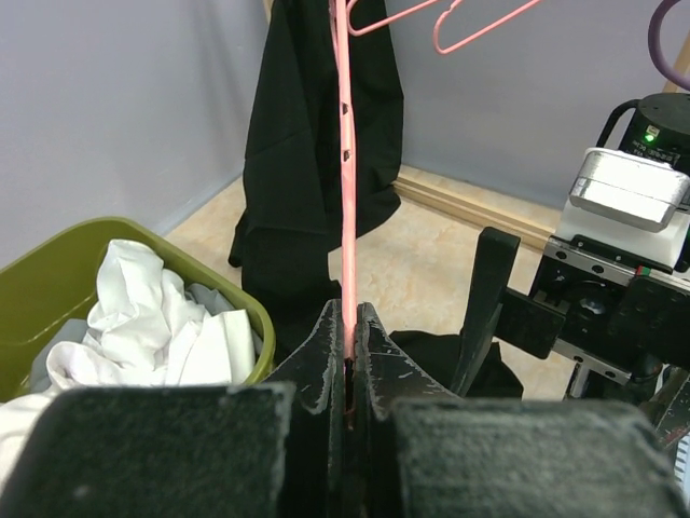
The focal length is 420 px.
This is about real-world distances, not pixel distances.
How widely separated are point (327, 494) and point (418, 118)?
0.854 m

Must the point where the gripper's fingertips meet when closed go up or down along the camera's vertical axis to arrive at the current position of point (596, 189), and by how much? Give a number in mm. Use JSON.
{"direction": "up", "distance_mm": 52}

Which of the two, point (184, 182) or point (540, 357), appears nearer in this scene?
point (540, 357)

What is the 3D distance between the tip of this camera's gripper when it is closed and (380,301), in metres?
0.496

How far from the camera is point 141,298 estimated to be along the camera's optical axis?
44.8 centimetres

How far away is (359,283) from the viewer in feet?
2.196

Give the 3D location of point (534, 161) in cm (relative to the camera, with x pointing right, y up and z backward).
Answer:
(33.6, 18.0, -76.7)

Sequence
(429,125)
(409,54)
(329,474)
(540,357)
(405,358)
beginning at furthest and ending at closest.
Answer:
(429,125), (409,54), (540,357), (405,358), (329,474)

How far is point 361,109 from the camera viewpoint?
2.413 feet

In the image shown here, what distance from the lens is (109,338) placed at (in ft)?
1.423

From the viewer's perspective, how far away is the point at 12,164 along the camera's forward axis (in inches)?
23.16

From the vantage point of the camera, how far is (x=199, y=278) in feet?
1.654

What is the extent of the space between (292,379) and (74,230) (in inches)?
23.87

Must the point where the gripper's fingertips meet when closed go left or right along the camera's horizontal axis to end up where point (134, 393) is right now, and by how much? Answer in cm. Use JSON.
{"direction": "left", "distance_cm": 1.9}

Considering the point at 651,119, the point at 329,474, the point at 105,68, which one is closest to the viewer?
the point at 329,474

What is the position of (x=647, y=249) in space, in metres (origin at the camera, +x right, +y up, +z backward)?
(0.151, 0.005, -0.212)

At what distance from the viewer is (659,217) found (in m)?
0.181

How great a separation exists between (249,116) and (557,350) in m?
0.821

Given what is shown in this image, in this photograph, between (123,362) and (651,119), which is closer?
(651,119)

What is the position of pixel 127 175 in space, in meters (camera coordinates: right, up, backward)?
(-0.393, 0.149, -0.737)

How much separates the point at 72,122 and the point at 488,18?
660 millimetres

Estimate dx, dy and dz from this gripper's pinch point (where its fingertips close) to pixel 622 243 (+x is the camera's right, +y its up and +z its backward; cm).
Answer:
(14.1, 2.8, -6.8)

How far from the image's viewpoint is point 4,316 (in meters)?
0.539

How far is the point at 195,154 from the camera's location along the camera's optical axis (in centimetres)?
84.1

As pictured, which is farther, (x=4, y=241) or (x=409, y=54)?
(x=409, y=54)

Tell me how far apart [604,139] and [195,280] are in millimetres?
440

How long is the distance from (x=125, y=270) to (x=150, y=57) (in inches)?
16.71
